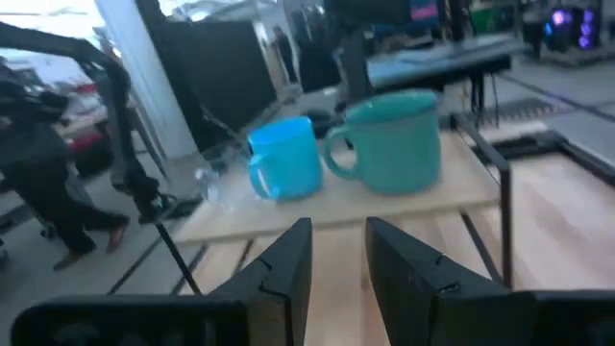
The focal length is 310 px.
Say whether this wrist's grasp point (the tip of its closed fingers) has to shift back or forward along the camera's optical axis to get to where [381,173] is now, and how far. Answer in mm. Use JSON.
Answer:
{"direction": "forward", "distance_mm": 251}

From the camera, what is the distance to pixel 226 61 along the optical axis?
3.982 m

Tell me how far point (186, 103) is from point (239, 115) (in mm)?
3588

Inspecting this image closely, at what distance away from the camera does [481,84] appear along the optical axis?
1.262 m

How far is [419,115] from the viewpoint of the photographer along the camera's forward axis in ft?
1.054

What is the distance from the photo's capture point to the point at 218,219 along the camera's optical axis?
0.430 meters

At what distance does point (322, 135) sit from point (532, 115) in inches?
102.10

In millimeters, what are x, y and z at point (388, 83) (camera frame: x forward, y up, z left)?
(965, 282, -248)

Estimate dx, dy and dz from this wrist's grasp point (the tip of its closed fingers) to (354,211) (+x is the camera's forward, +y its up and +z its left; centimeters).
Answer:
(24.8, -2.5, -4.1)

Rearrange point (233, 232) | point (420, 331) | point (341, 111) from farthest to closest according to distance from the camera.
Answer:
point (341, 111) → point (233, 232) → point (420, 331)

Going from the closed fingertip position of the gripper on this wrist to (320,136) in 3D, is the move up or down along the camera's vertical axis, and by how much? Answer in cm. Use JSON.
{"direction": "up", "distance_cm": 14.0}

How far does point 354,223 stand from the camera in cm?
34.8

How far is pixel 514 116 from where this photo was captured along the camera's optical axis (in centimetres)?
280.2

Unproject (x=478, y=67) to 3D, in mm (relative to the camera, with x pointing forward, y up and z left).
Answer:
(928, 319, -509)

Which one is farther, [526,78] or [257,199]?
[526,78]

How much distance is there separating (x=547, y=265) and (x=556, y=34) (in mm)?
4584

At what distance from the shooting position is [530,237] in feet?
1.444

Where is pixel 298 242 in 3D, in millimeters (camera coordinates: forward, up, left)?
(83, -18, 3)

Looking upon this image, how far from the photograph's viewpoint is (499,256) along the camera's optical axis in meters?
0.428

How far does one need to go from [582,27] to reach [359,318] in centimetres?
452.6

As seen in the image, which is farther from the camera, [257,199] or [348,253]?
[348,253]

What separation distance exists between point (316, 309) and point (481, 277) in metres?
0.402

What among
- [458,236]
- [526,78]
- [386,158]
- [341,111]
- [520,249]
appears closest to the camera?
[386,158]

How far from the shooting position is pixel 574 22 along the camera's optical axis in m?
3.461

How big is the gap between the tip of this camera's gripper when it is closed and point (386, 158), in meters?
0.253

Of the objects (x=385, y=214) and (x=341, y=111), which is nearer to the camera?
(x=385, y=214)

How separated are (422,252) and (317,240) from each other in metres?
0.507
